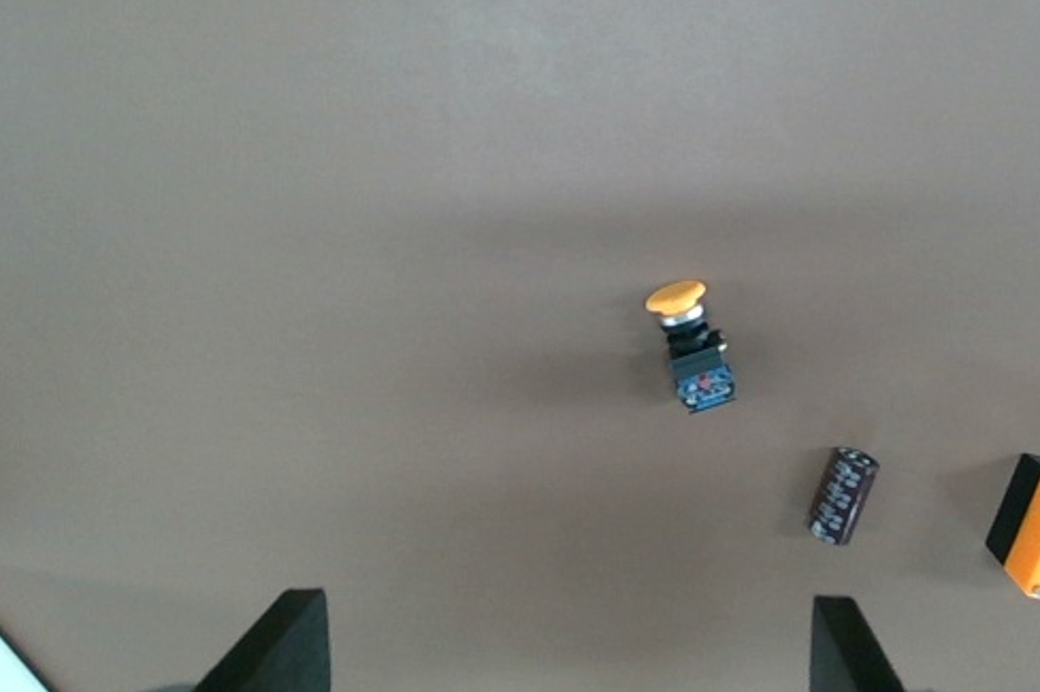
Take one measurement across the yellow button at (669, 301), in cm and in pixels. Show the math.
Physical size ≈ 3.6 cm
Endpoints: (649, 308), (703, 290)
Size in pixels = √((703 − 649)² + (308 − 290)²) = 57 px
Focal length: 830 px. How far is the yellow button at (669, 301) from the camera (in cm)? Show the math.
Depth = focal length × physical size / size in pixels = 830 × 3.6 / 57 = 52.4 cm
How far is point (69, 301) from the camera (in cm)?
53.9
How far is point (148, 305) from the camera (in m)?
0.541
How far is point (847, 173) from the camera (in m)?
0.525
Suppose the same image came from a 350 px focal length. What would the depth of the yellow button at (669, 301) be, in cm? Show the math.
Depth = focal length × physical size / size in pixels = 350 × 3.6 / 57 = 22.1 cm
